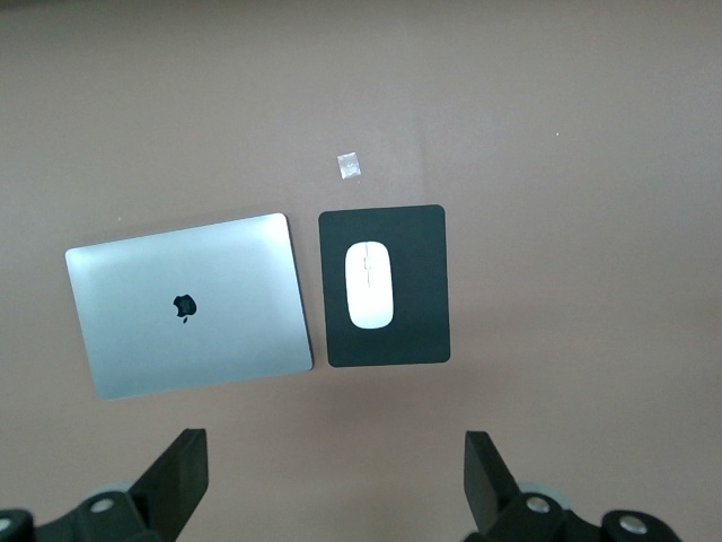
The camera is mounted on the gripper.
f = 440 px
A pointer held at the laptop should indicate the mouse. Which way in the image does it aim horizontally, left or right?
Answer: right
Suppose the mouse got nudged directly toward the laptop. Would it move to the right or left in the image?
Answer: left
